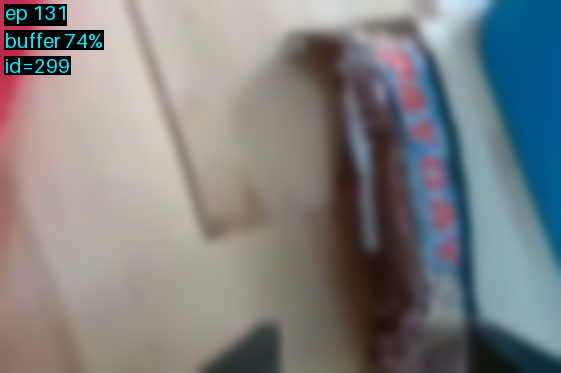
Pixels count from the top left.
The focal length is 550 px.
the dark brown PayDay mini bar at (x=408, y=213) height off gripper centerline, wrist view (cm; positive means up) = 2.2
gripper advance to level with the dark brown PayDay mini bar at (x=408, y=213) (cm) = 2.5
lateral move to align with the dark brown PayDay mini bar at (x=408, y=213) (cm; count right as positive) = 0.5
